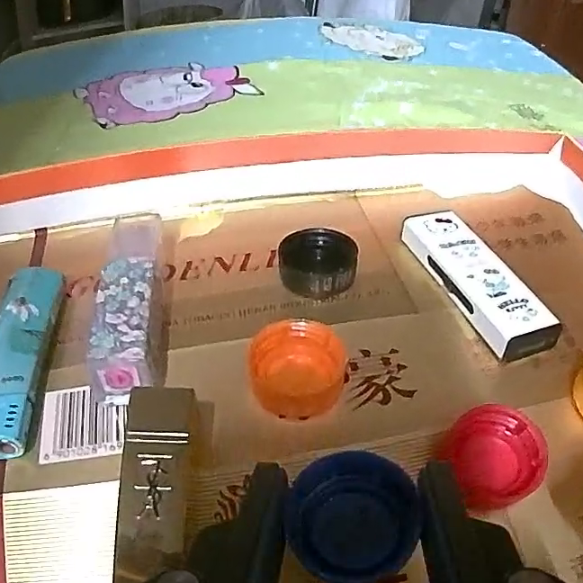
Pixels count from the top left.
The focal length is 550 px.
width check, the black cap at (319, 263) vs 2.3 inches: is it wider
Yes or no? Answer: No.
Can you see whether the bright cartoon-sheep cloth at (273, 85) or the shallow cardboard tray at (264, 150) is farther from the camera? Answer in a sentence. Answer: In terms of distance to the camera, between the bright cartoon-sheep cloth at (273, 85) and the shallow cardboard tray at (264, 150) the larger belongs to the bright cartoon-sheep cloth.
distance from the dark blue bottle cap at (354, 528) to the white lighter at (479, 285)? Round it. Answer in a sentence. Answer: The distance from the dark blue bottle cap at (354, 528) to the white lighter at (479, 285) is 11 centimetres.
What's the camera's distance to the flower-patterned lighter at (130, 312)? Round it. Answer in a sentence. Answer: The distance between the lens and the flower-patterned lighter at (130, 312) is 16 centimetres.
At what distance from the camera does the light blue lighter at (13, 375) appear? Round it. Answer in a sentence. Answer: From the lens, the light blue lighter at (13, 375) is about 15 centimetres away.
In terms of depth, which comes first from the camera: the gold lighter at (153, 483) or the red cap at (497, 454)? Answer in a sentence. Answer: Comparing how far the gold lighter at (153, 483) and the red cap at (497, 454) are from the camera, the nearer is the gold lighter.
